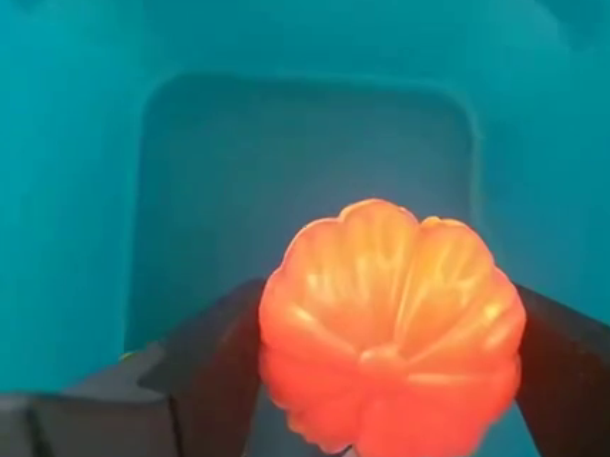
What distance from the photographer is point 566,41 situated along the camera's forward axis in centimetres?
10.1

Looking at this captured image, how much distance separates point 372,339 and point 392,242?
18 millimetres

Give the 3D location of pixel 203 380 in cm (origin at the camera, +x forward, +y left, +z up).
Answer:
(7.0, 1.5, -2.3)

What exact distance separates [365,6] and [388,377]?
0.091 m

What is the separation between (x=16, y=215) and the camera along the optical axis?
104 millimetres

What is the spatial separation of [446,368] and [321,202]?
0.077 metres

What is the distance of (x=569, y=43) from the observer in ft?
0.329

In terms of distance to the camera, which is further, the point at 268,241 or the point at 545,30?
the point at 268,241

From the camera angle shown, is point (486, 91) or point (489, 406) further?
point (486, 91)

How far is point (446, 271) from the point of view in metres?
0.084

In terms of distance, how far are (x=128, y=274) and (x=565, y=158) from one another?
0.126m

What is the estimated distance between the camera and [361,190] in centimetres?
14.8

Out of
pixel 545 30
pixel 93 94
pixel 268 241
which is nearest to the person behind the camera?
pixel 545 30

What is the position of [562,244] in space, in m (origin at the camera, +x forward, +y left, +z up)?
(0.105, -0.060, -0.004)

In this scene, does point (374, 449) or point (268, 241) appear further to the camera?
point (268, 241)

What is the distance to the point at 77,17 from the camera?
0.369ft

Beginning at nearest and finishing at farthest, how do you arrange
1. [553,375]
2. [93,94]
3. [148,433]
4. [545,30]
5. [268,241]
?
[148,433]
[553,375]
[545,30]
[93,94]
[268,241]

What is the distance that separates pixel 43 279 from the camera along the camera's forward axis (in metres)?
0.114

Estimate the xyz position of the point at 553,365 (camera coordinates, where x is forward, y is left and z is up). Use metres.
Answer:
(0.077, -0.043, -0.023)

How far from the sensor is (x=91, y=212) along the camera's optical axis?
131 mm

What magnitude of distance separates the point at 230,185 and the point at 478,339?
0.304 ft

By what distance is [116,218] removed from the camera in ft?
0.464

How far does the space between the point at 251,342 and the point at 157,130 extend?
0.282ft
